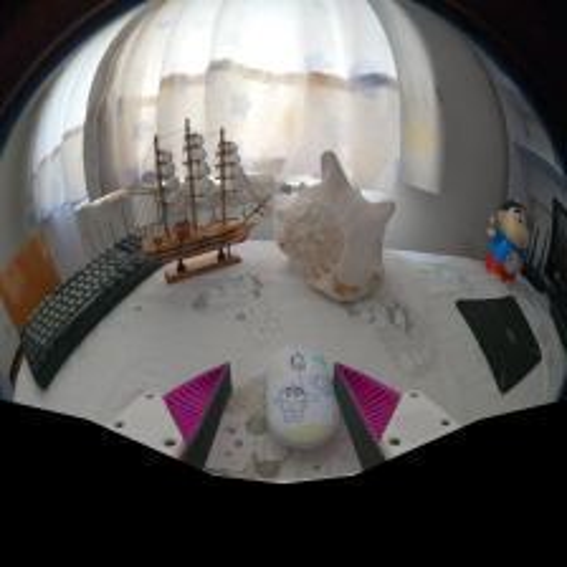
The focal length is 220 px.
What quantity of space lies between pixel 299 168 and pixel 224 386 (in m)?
0.539

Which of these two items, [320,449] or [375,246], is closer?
[320,449]

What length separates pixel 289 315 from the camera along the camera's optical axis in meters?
0.276

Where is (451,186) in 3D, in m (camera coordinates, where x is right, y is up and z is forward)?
(0.578, 0.332, 0.534)

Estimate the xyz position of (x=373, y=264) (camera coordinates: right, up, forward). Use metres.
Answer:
(0.124, 0.025, 0.289)

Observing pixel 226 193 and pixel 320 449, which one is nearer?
pixel 320 449

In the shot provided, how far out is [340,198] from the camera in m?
0.282

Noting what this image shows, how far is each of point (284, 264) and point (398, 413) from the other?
1.039 feet

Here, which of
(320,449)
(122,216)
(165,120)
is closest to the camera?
(320,449)

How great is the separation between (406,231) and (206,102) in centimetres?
72.9

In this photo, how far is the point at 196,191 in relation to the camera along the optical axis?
0.274m

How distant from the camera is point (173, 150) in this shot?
0.472m

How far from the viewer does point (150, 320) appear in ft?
0.824

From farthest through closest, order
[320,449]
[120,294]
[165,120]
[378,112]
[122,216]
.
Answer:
1. [122,216]
2. [165,120]
3. [378,112]
4. [120,294]
5. [320,449]

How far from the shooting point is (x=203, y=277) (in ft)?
1.114

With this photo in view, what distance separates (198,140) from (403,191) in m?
0.616

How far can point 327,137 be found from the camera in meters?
0.444

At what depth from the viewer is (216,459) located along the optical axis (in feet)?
0.415

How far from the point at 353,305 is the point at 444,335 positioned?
14.4 cm

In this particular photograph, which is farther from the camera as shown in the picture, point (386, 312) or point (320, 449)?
point (386, 312)

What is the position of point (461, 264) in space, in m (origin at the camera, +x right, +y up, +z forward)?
(0.443, 0.045, 0.413)

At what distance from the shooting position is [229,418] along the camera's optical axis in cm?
16.1

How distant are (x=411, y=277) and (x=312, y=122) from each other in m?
0.412
